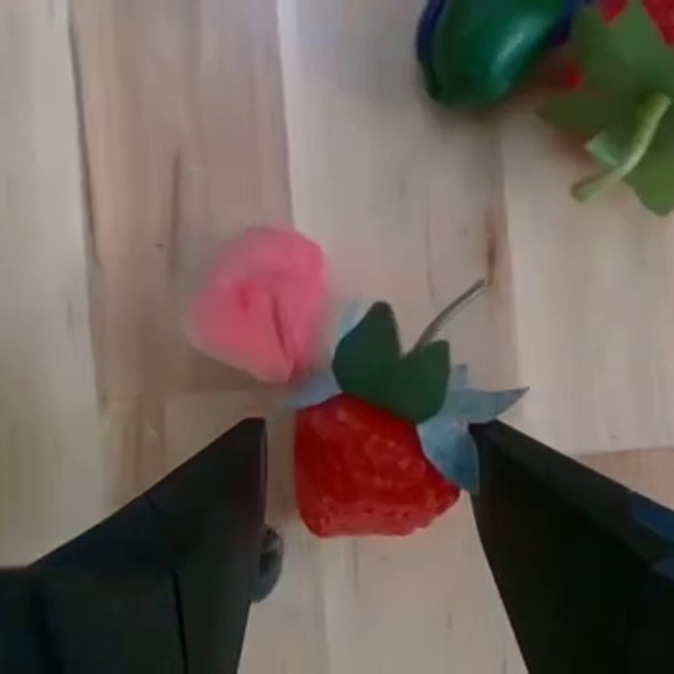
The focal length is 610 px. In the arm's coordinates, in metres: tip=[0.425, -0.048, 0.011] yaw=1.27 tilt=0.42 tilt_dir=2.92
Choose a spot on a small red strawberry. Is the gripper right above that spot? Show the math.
Small red strawberry: at (362, 465)
Spot straight below the gripper: (373, 443)
Error right in the image ~ -0.002 m
Error up in the image ~ -0.003 m
Image right, in the arm's axes = (cos(yaw), sin(yaw)) = (cos(1.27), sin(1.27)) = (0.296, 0.955)
Image up, in the arm's axes = (-sin(yaw), cos(yaw)) = (-0.955, 0.296)
Move = error right * image right + error up * image up = -0.002 * (0.296, 0.955) + (-0.003) * (-0.955, 0.296) = (0.002, -0.003) m
New position = tip + move = (0.425, -0.048) + (0.002, -0.003) = (0.427, -0.051) m
Length of the move = sqrt(0.002**2 + (-0.003)**2) = 0.004 m
Lined up (within 0.02 m)? 0.004 < 0.02, so yes
